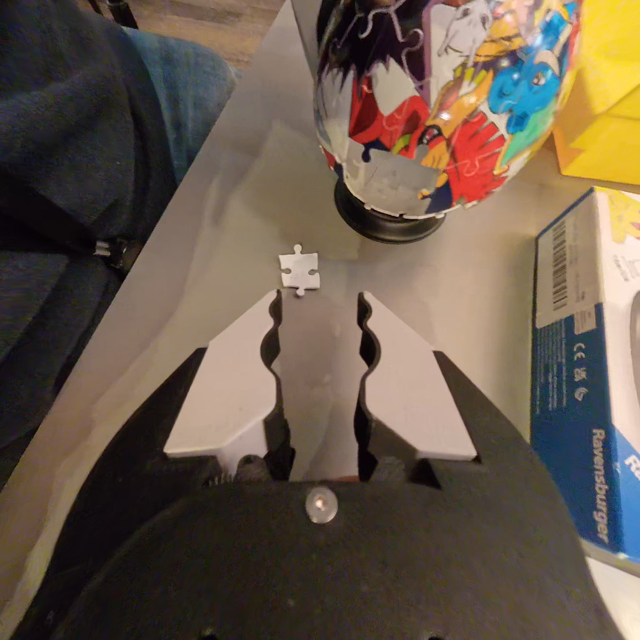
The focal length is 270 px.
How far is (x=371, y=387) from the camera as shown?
0.259ft

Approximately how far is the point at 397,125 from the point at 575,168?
212 mm

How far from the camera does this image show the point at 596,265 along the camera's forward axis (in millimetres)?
147

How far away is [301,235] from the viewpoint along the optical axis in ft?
0.672

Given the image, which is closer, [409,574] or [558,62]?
[409,574]

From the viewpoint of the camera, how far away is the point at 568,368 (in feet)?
0.475

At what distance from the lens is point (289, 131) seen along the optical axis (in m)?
0.243

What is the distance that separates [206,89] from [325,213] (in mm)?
192

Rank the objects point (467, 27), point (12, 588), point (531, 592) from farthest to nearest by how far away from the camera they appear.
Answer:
point (12, 588), point (467, 27), point (531, 592)

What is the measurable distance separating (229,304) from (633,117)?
0.975 feet

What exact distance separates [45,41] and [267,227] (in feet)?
0.499

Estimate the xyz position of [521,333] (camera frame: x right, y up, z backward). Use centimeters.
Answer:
(13.5, -0.9, -18.1)

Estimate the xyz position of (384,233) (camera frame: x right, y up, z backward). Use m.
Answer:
(0.047, 0.064, -0.198)

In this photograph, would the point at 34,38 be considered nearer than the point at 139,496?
No

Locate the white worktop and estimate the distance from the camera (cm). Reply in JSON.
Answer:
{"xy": [214, 194], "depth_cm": 21.6}

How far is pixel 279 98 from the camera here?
25.9 centimetres

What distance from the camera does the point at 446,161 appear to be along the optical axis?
120 mm

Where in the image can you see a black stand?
[388, 221]

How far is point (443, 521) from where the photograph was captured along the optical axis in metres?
0.047
